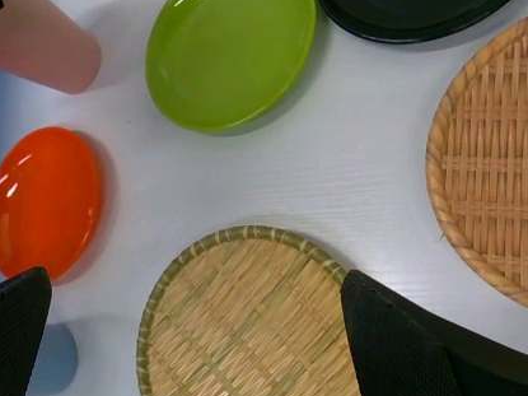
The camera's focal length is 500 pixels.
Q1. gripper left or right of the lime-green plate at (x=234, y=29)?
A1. Left.

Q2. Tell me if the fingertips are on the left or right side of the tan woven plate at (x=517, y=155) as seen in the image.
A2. Left.

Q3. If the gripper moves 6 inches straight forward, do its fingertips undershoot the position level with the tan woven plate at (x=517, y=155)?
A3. Nope.

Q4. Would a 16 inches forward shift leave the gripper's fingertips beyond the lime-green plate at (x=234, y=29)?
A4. Yep.

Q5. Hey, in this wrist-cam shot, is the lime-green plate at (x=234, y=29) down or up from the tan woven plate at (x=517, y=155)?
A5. Up.

